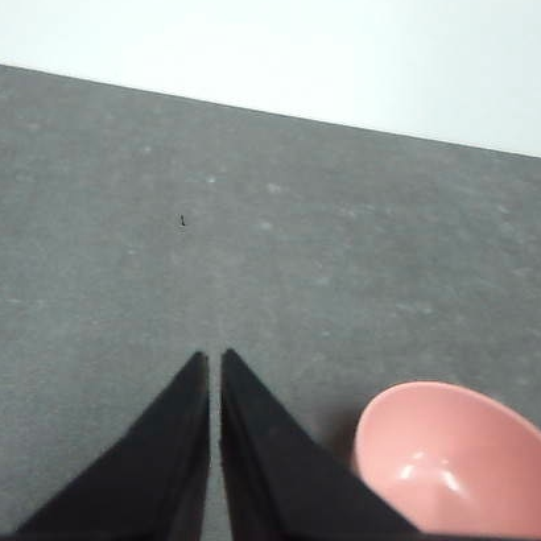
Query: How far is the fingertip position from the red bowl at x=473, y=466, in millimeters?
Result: About 281 millimeters straight-line.
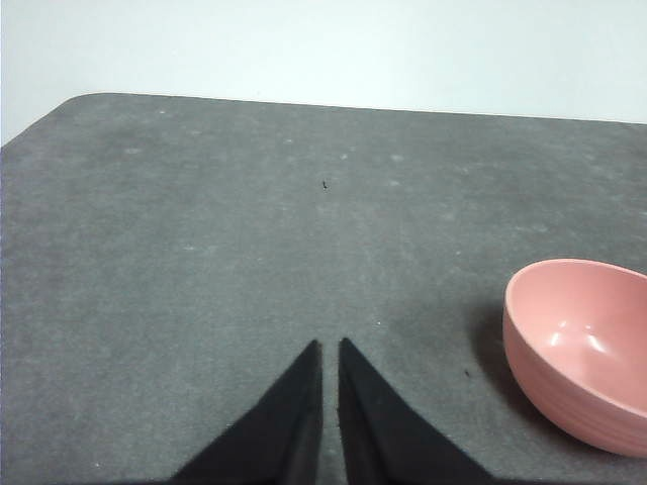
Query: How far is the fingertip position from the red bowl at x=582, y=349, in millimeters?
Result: About 231 millimeters straight-line.
